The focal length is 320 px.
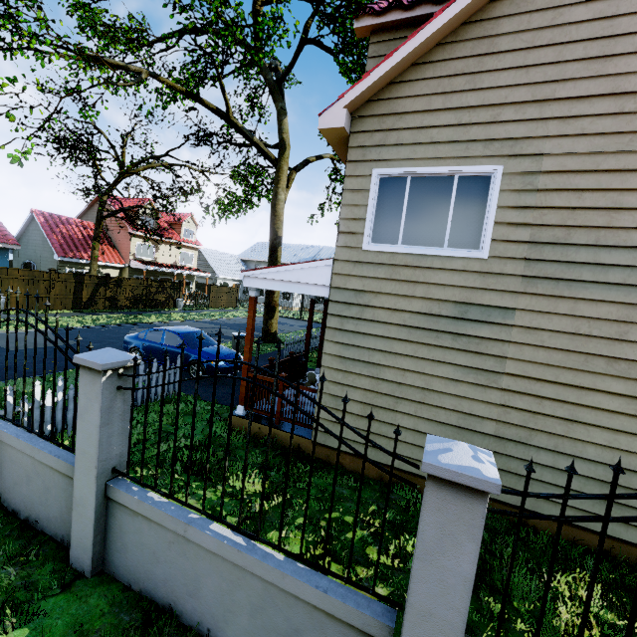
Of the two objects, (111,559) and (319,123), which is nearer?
(111,559)

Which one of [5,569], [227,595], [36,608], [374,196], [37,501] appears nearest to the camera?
[227,595]

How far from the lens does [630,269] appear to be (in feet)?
14.1

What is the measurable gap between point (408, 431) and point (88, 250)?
29.6 m

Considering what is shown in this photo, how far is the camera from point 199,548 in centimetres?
290

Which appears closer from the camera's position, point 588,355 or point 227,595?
point 227,595

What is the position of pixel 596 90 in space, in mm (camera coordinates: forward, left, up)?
(4340, -3791, 3112)

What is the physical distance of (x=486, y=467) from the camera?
1.90 meters

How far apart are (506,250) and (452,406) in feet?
8.49

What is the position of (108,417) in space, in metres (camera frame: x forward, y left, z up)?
(3.26, 2.14, -1.01)

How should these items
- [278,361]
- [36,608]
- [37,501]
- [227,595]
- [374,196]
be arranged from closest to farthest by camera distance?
1. [278,361]
2. [227,595]
3. [36,608]
4. [37,501]
5. [374,196]

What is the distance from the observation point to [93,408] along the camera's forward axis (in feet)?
10.5

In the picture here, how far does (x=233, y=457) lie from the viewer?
593 centimetres

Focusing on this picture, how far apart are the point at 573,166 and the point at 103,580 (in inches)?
303

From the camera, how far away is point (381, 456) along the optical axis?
5.69m

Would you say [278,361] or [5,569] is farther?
[5,569]

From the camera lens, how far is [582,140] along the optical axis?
4434mm

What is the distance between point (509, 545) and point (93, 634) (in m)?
5.03

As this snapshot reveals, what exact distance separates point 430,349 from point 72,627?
5.26 m

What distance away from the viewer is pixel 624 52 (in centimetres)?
421

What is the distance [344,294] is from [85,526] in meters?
4.65

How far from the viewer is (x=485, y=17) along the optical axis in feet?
15.8

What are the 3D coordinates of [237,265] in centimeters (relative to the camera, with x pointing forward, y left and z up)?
(4469, 1138, 747)
